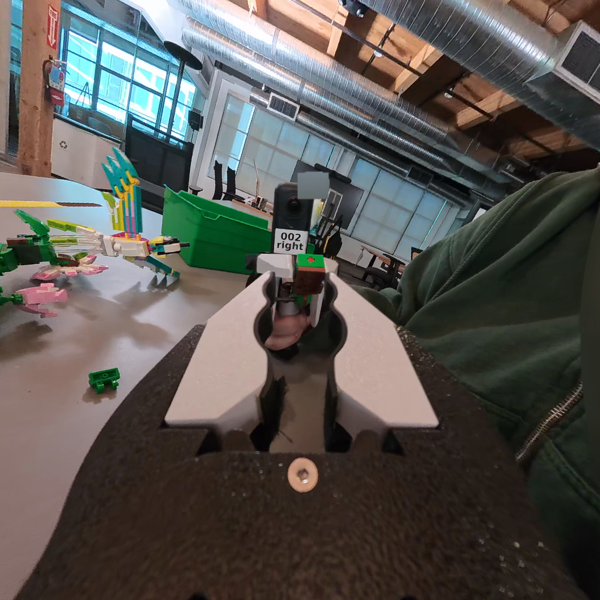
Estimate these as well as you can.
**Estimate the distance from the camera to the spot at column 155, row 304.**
0.29m.

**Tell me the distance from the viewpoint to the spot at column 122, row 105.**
4.56m.

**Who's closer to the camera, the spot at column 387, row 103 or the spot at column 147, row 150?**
The spot at column 147, row 150.

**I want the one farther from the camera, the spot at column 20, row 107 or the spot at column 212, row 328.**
The spot at column 20, row 107.

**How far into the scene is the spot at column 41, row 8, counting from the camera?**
2.23m.

